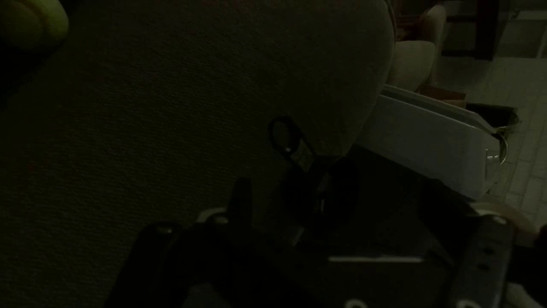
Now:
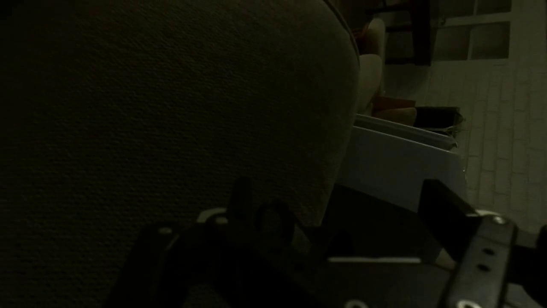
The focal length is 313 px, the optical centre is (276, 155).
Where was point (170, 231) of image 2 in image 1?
on the gripper
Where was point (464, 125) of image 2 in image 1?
[519, 126]
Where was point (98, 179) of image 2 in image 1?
[171, 86]
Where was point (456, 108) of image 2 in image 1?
[513, 109]
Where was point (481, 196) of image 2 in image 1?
[526, 202]
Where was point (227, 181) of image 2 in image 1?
[260, 104]
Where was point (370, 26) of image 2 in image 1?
[429, 13]
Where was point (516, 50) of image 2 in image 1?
out of view
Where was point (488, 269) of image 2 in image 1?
on the gripper
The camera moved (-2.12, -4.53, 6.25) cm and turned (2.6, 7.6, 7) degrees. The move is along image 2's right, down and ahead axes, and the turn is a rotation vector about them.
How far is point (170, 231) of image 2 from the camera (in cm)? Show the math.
In image 1: it moves with the camera, so can't triangulate
Depth by eye ~ 10.6 cm
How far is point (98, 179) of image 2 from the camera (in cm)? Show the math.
In image 1: (171, 86)
Lens distortion: small
Without the rotation = (171, 86) rotated by (-2.6, -7.6, -7) degrees = (116, 114)
Shift in y = 114 - 179 = -65 px
Pixels from centre = 114 - 155 = -41 px
Depth = (focal length * move down - pixels from centre * move ahead) / shift = (313 * (-4.53) - (-41) * 6.25) / (-65) = (-1417.89 - (-256.25)) / (-65) = -1161.64 / (-65) = 17.9 cm
